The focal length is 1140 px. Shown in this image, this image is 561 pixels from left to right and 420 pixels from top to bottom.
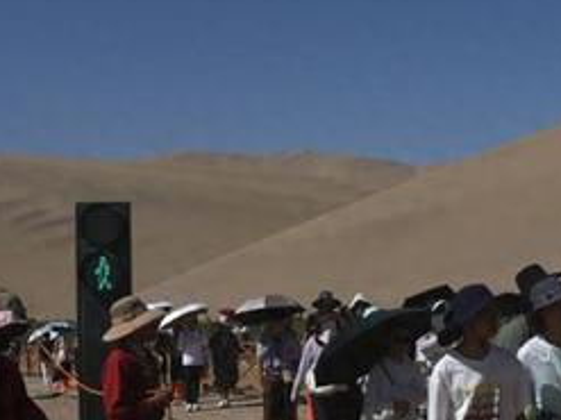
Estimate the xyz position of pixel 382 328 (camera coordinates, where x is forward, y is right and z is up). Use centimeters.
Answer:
(886, 79, -92)

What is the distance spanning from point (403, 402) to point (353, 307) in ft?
25.0

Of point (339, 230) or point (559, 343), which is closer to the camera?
point (559, 343)

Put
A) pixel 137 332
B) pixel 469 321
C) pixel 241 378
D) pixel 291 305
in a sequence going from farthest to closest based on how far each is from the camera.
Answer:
1. pixel 241 378
2. pixel 291 305
3. pixel 137 332
4. pixel 469 321

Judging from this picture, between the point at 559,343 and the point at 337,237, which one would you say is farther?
the point at 337,237

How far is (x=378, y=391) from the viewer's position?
9.80 metres

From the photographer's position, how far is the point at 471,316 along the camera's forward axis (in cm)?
609

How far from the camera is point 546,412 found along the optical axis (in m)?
6.82

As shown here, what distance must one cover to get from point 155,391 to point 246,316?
7.26 m

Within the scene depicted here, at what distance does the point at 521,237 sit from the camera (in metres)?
61.1

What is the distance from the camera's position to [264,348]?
16.9 metres

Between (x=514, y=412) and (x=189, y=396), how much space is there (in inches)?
702

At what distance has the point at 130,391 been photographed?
7904 millimetres

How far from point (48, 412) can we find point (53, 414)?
0.52 metres

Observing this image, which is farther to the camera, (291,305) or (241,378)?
(241,378)

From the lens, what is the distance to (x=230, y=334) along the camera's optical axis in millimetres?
26355

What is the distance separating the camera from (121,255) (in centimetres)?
1064

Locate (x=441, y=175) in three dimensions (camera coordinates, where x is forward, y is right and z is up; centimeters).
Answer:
(7996, 1125, 237)

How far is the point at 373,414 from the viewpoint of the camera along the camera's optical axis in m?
9.73

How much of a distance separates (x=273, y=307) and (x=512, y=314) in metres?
6.27

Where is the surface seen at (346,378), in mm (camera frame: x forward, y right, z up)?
(9985, 574, -1474)

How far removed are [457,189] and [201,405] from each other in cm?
5143

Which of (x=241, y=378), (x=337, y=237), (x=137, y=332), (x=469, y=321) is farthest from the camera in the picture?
(x=337, y=237)
